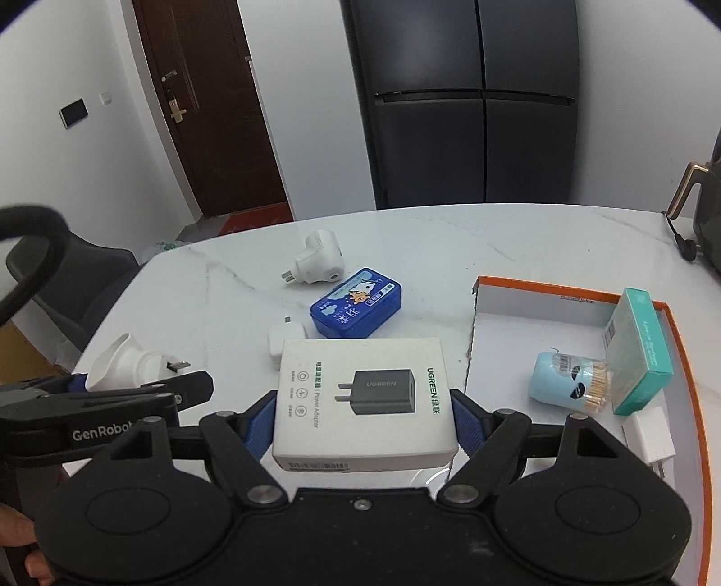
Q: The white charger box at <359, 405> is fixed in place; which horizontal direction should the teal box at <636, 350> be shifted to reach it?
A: left
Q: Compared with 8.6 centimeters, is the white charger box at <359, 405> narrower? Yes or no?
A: Yes.
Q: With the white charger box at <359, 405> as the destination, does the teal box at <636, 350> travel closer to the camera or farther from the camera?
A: closer
